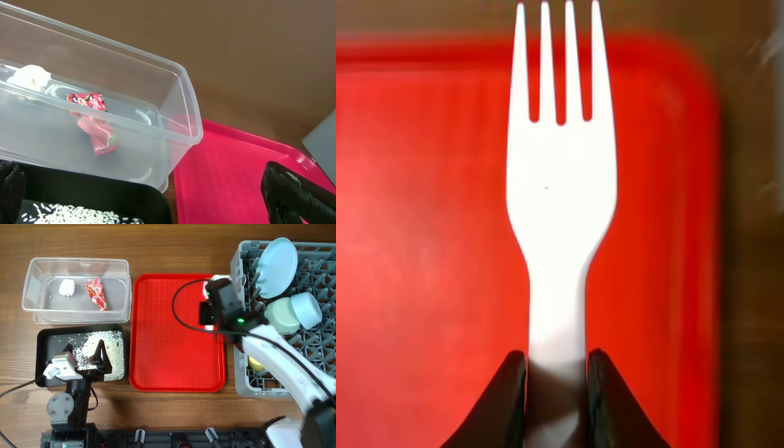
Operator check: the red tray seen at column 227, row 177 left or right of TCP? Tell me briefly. Right, as far as I can tell.
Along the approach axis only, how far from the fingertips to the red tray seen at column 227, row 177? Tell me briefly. 0.201 m or so.
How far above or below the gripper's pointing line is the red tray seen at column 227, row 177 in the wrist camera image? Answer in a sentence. Shift 0.211 m down to line up.
